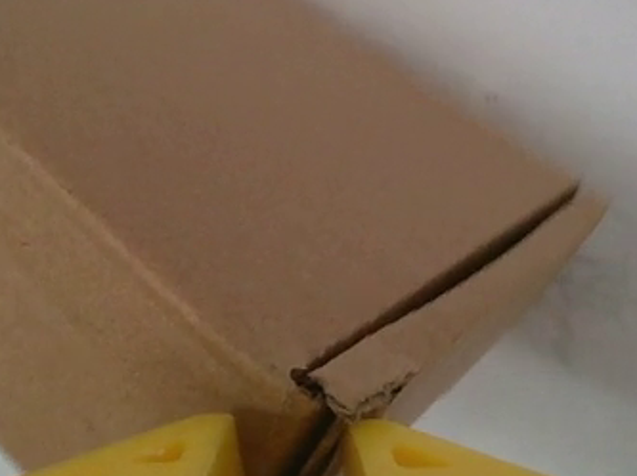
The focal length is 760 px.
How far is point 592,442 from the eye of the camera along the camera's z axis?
0.229 metres

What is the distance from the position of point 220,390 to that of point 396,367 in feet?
0.073

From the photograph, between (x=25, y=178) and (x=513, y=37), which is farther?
(x=513, y=37)

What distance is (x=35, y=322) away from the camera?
4.78 inches

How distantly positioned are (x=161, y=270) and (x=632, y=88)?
0.202 metres

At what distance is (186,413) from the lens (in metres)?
0.101

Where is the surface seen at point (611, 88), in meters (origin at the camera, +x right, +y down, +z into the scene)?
(0.097, -0.050, 0.251)

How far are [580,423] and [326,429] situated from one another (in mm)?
162

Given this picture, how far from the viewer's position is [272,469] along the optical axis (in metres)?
0.094

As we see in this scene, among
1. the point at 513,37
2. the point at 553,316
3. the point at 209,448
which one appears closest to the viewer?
the point at 209,448

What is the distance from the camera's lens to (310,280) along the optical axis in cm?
10.9

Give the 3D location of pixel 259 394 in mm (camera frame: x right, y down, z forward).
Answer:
(-7, 18, 91)

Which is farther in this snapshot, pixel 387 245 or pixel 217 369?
pixel 387 245

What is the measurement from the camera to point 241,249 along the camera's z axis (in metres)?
0.109

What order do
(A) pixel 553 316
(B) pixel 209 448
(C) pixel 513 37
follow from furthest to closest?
(C) pixel 513 37, (A) pixel 553 316, (B) pixel 209 448

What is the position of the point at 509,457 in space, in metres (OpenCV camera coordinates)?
(0.057, 0.065, 0.233)

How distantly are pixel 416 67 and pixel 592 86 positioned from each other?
6.0cm

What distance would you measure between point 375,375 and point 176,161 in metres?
0.050

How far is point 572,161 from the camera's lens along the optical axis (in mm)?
249

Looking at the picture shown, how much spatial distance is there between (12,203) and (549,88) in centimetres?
19.4

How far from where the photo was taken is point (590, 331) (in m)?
0.236

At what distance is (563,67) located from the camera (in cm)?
25.6
